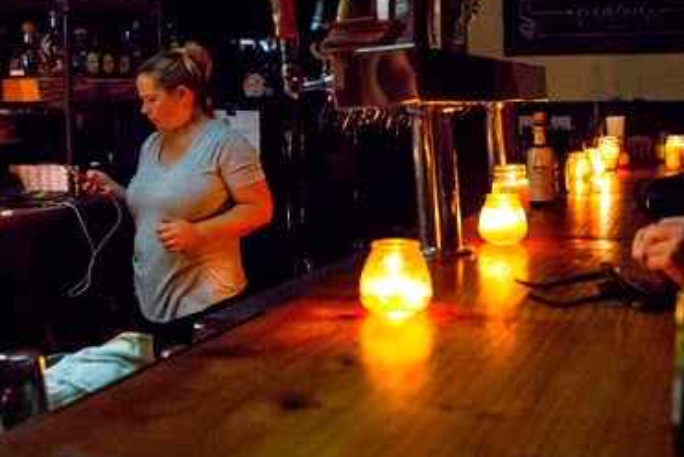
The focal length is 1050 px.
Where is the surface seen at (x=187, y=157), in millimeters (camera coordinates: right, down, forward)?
(-484, -222, 3297)

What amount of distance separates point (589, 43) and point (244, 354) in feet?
17.2

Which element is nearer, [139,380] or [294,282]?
[139,380]

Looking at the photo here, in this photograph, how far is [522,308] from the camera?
1737 millimetres

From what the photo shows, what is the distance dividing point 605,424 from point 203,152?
7.58 feet

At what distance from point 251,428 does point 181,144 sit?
2.31 meters

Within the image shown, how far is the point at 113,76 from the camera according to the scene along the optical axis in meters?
4.33

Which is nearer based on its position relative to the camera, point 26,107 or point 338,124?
point 26,107

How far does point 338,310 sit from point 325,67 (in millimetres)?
522

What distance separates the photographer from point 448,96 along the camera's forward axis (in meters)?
1.96

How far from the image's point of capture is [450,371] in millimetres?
1353

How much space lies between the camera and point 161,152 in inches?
134

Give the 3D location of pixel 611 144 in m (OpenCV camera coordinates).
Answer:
(1.24, -0.39, 4.85)

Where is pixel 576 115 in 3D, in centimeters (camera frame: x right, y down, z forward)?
(141, -68, 633)

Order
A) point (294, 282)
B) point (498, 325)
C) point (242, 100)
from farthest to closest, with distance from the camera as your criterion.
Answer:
point (242, 100) > point (294, 282) > point (498, 325)

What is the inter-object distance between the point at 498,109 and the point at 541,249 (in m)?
0.57

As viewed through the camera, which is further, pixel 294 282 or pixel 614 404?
pixel 294 282

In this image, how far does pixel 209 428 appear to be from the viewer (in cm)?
113

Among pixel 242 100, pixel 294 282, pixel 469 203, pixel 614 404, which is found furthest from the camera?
pixel 242 100

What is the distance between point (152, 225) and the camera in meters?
3.28

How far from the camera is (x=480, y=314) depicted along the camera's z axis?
1.70m

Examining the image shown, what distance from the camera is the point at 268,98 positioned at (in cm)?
461

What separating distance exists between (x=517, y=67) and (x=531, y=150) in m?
0.88
